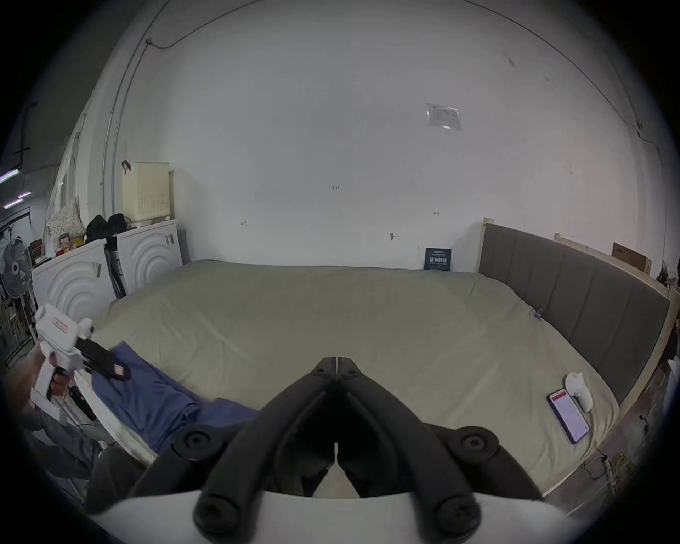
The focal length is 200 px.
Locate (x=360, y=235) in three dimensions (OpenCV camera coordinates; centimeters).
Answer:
(12.4, -22.3, 118.8)

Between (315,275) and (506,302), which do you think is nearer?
(506,302)

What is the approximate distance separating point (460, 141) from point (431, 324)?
1116mm

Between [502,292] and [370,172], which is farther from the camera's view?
[370,172]

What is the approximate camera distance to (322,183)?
1120 mm

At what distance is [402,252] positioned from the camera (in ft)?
3.900

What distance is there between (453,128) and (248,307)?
145.6 cm

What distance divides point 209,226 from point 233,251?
297 mm

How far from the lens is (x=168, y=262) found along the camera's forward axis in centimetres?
113.1

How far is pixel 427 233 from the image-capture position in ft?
3.724

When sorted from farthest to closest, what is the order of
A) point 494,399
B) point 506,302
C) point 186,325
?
1. point 506,302
2. point 186,325
3. point 494,399

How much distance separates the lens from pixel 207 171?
116.3cm

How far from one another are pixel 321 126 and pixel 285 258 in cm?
86.8

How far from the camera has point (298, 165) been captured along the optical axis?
109.8cm

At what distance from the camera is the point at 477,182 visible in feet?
3.224

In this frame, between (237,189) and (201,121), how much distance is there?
0.743 m

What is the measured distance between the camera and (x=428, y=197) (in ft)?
3.501

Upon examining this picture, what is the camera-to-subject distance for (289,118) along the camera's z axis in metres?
1.000

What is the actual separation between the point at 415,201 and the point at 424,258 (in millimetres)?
354

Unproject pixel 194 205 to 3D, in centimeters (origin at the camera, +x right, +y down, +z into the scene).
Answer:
(-113.5, -52.4, 125.6)

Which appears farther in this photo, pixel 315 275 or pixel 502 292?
pixel 315 275

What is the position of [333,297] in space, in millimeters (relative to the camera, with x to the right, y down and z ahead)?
(-26, 98, 779)

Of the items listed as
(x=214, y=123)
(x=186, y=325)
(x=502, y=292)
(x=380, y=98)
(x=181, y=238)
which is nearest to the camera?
(x=186, y=325)
